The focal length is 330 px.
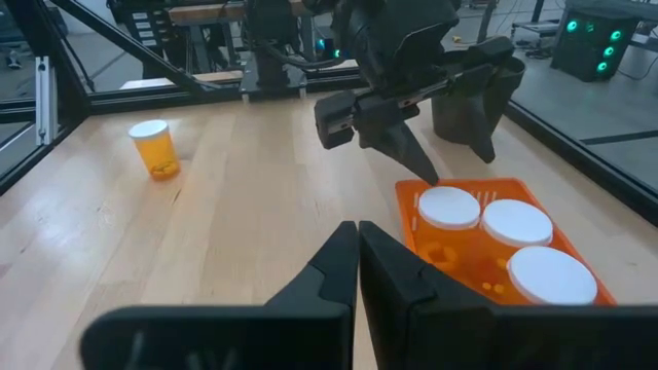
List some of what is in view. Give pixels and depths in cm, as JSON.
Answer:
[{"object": "basket", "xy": [437, 252], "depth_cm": 27.0}]

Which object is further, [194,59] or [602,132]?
[602,132]

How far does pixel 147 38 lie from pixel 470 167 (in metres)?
1.915

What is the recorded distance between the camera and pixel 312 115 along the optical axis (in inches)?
21.58

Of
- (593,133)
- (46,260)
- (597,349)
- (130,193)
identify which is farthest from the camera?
(593,133)

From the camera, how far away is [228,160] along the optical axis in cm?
45.1

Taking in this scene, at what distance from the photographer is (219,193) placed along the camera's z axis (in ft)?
1.292

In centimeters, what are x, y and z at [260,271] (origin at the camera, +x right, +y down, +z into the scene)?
(-6.1, 7.8, 29.7)

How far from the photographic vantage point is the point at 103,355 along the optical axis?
0.035 m

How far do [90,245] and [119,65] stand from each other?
343.0cm

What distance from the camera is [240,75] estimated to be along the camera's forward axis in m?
0.696

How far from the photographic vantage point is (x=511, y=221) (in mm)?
245

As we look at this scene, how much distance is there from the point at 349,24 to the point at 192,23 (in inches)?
64.56

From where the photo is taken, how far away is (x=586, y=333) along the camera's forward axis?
0.034m

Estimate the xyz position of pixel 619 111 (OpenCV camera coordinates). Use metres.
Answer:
(2.068, -0.517, 2.349)

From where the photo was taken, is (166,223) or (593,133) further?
(593,133)

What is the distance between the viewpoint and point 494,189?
0.990 feet

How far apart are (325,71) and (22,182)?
1.666 ft
